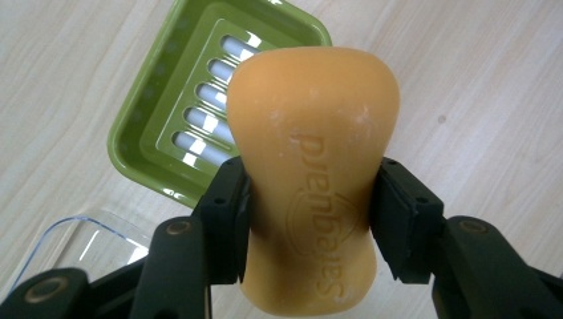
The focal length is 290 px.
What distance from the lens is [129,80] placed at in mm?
190

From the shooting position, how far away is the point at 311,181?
0.251ft

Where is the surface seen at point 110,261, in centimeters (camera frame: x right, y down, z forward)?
(-11.6, 6.9, 19.4)

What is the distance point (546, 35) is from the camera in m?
0.21

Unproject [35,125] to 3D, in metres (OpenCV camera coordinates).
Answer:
(-0.161, -0.022, 0.186)

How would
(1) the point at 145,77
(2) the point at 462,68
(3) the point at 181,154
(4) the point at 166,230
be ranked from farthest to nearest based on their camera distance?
(2) the point at 462,68 → (3) the point at 181,154 → (1) the point at 145,77 → (4) the point at 166,230

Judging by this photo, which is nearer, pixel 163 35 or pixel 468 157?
pixel 163 35

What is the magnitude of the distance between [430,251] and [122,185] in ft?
0.61

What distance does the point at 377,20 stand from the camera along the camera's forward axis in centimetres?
20.3

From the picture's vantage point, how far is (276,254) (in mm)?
86

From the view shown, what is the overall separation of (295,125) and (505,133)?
217 mm

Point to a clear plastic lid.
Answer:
[86, 239]

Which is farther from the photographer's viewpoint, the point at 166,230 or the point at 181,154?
the point at 181,154

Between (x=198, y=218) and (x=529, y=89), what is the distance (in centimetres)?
25.9

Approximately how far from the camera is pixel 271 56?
0.261 feet

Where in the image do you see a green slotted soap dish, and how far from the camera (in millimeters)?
[166, 113], 181 millimeters

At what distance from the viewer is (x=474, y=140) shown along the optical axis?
0.697 ft

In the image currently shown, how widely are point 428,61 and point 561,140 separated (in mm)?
121

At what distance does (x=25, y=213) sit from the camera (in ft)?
0.62
